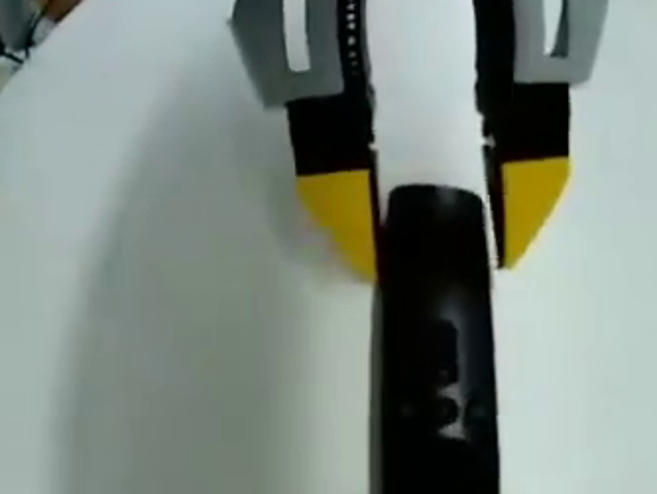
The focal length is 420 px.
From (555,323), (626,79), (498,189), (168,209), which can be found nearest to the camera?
(498,189)

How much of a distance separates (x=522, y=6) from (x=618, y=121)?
16.9 centimetres

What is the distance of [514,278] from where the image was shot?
152 millimetres

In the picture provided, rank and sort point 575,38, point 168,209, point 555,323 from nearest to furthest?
point 575,38 → point 555,323 → point 168,209

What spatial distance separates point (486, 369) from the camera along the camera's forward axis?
0.119 m

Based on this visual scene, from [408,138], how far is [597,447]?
0.157 meters

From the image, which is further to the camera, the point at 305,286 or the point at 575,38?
the point at 305,286

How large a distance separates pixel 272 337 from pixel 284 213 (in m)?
0.053

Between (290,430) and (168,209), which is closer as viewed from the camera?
(290,430)

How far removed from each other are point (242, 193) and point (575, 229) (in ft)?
0.482

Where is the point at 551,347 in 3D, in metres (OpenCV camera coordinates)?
(0.084, 0.036, 0.137)

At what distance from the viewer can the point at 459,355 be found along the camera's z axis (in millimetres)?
120

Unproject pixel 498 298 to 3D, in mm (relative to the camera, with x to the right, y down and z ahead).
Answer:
(64, 18, 148)

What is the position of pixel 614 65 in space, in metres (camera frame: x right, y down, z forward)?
(0.189, -0.149, 0.233)

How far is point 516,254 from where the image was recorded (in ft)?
0.418

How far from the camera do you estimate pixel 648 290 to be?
5.73 inches

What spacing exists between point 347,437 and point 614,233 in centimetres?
15.0

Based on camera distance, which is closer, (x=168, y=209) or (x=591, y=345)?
(x=591, y=345)

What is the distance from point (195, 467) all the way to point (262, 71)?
12.6cm

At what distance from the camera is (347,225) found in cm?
12.9

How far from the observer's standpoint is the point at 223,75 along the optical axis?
228mm

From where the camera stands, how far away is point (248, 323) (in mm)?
151

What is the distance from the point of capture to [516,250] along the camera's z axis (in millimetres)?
126
